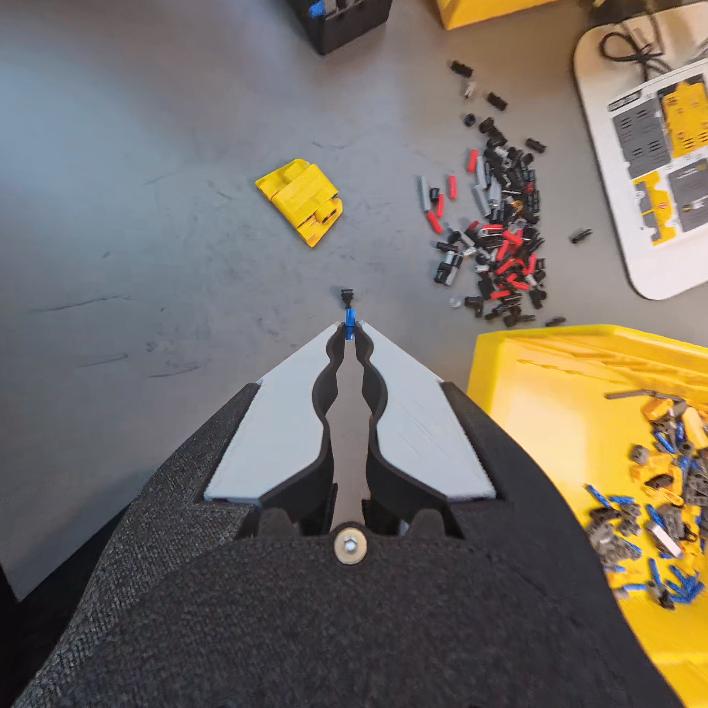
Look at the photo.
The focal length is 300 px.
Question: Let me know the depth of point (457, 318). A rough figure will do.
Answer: 23 centimeters

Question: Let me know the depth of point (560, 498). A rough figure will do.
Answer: 6 centimeters

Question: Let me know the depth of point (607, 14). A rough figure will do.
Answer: 23 centimeters

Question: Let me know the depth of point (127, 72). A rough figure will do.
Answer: 18 centimeters

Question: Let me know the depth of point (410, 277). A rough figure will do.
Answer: 22 centimeters

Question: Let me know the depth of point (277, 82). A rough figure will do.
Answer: 20 centimeters

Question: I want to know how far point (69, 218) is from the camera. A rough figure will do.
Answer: 18 centimeters

